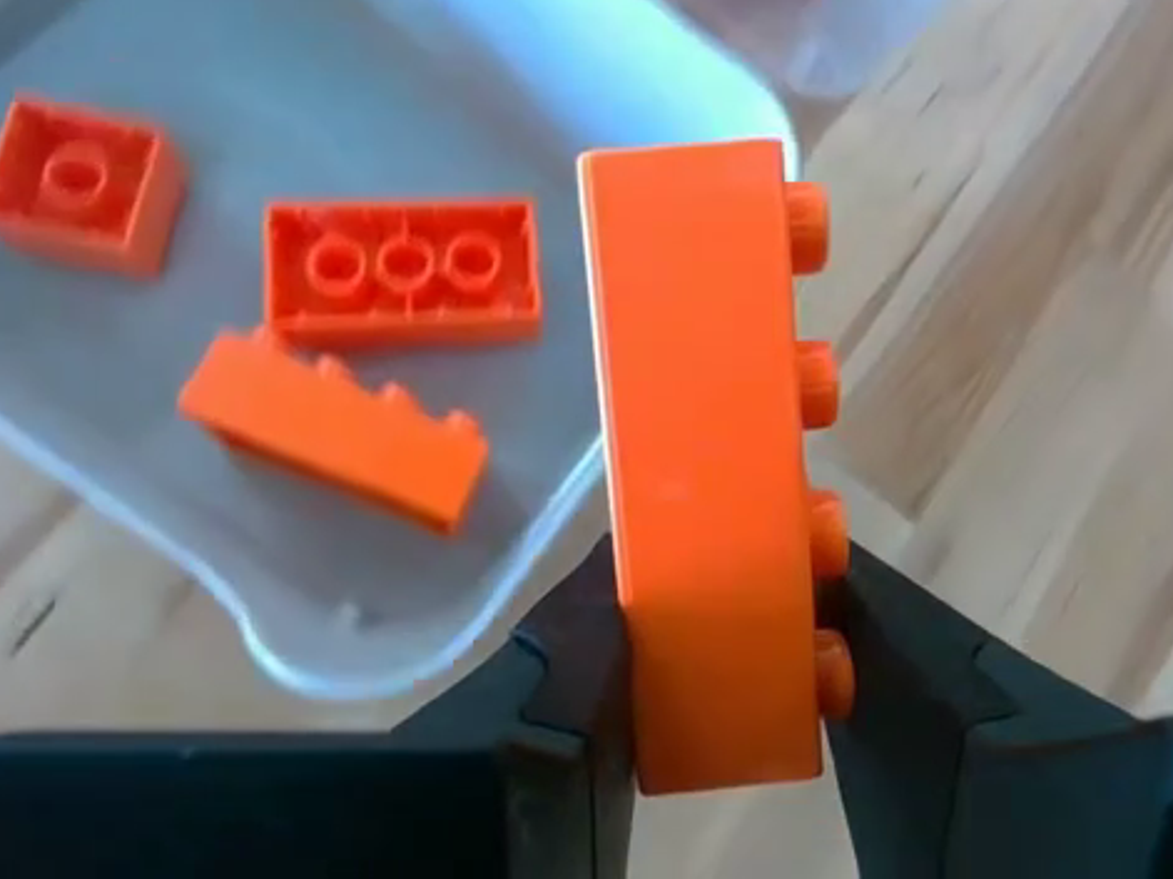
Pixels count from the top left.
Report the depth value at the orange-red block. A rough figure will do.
83 mm.

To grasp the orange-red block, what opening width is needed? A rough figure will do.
It measures about 20 mm.

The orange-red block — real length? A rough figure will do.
Maybe 66 mm.

